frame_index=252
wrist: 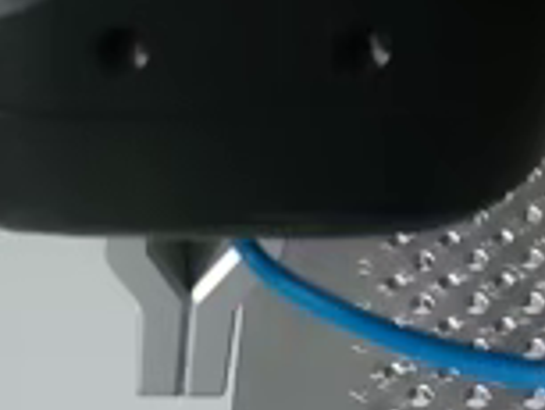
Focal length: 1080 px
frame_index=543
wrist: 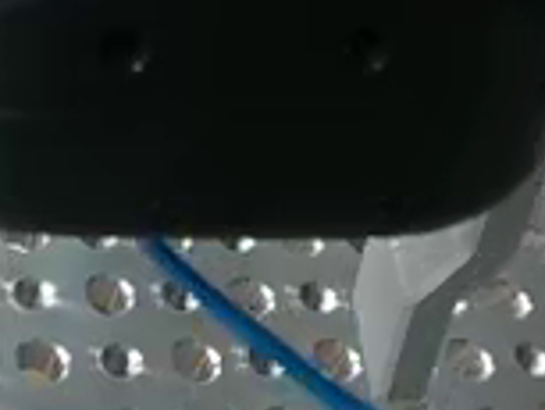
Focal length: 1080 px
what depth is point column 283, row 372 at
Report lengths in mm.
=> The camera is separated from point column 283, row 372 by 199 mm.
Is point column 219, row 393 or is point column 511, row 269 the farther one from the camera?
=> Between point column 219, row 393 and point column 511, row 269, the one lying at greater depth is point column 511, row 269.
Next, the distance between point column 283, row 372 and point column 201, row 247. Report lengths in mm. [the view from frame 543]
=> The direct distance between point column 283, row 372 and point column 201, row 247 works out to 30 mm.
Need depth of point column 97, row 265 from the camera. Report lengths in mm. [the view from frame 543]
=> Relative to the camera, point column 97, row 265 sits at a depth of 199 mm.
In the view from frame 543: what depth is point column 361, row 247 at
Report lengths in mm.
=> Judging by eye, point column 361, row 247 is 225 mm from the camera.
